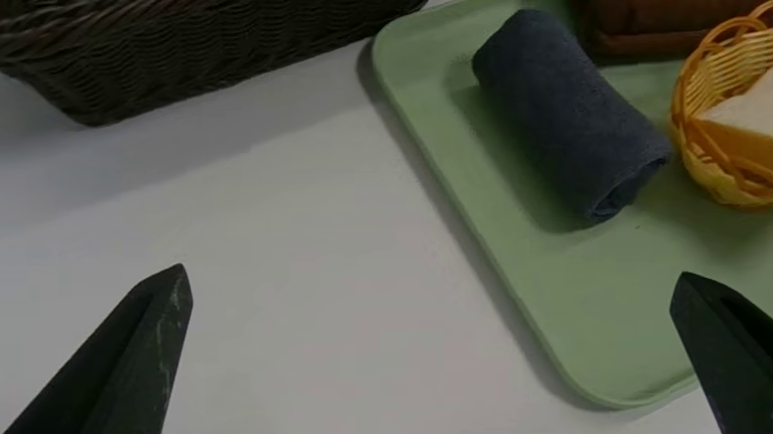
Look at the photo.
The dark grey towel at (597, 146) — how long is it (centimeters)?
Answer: 11.6 centimeters.
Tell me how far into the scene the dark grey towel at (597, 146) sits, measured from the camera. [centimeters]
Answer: 31.9 centimeters.
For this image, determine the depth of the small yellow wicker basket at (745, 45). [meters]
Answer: 0.349 meters.
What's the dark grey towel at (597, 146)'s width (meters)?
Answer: 0.051 meters.
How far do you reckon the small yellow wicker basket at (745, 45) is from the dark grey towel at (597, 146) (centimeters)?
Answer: 11.5 centimeters.
